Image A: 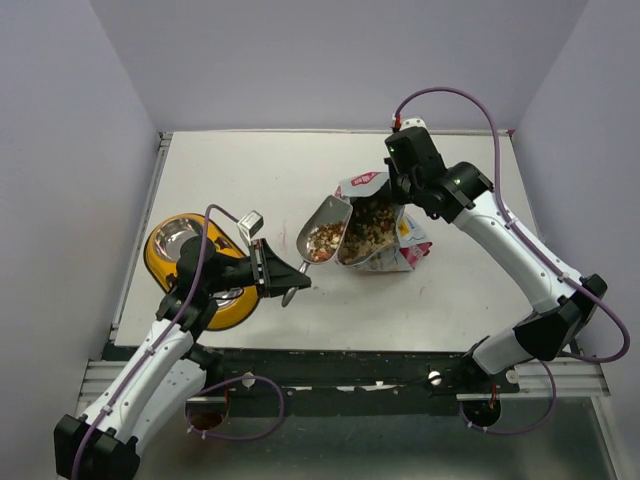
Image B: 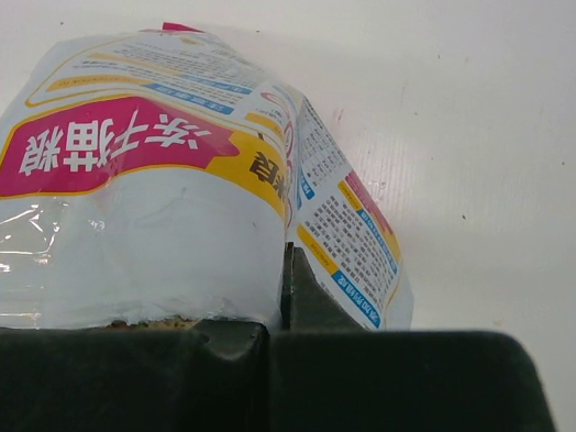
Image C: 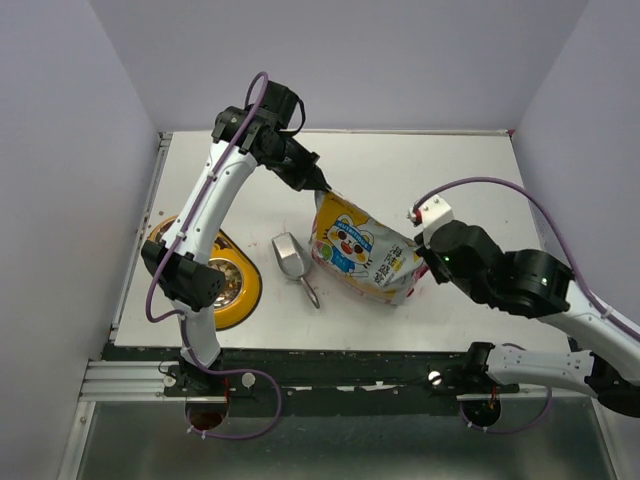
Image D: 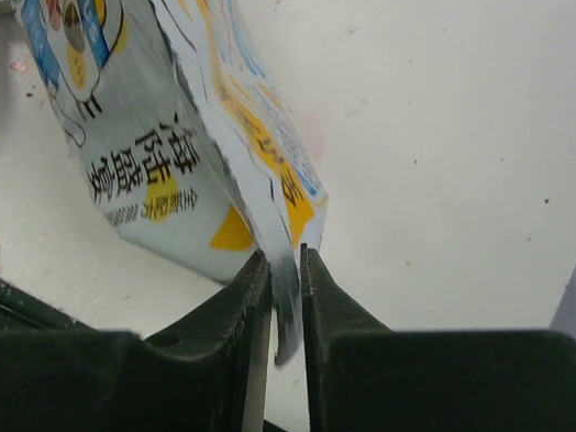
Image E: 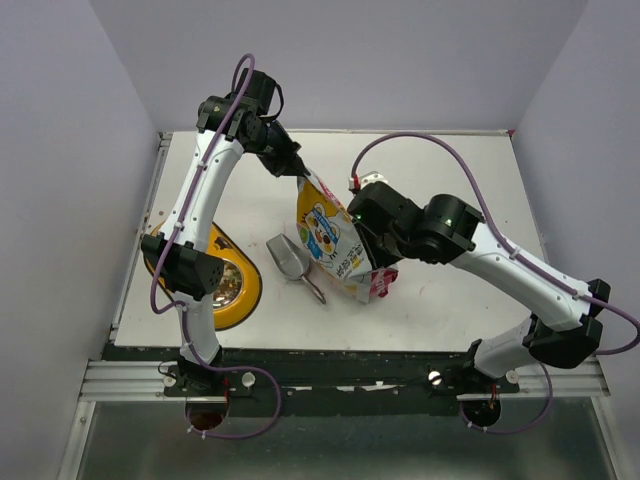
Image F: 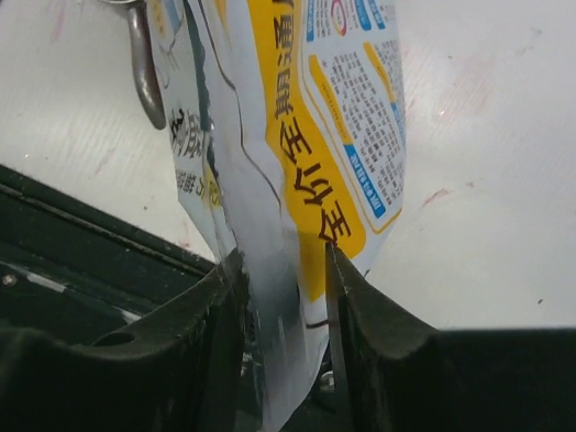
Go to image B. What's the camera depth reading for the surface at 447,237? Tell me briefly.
Around 0.421 m.
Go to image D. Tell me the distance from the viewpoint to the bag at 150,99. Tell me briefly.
About 0.177 m.
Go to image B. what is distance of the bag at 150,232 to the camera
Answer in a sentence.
The bag at 150,232 sits about 0.109 m away.
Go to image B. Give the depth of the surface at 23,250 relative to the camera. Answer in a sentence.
I'd estimate 0.122 m.
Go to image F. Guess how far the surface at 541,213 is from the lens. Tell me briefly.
Somewhere near 0.417 m.
